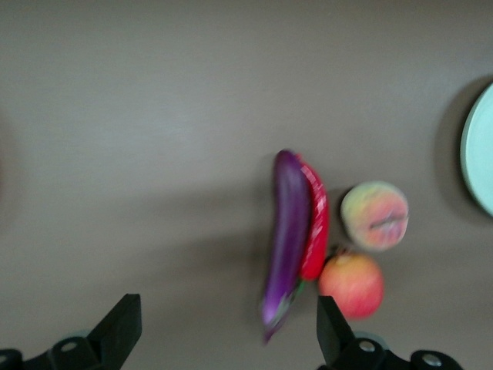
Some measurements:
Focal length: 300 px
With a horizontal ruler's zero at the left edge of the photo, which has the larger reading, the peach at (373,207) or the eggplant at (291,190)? the peach
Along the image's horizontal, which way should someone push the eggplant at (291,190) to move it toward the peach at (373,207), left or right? right
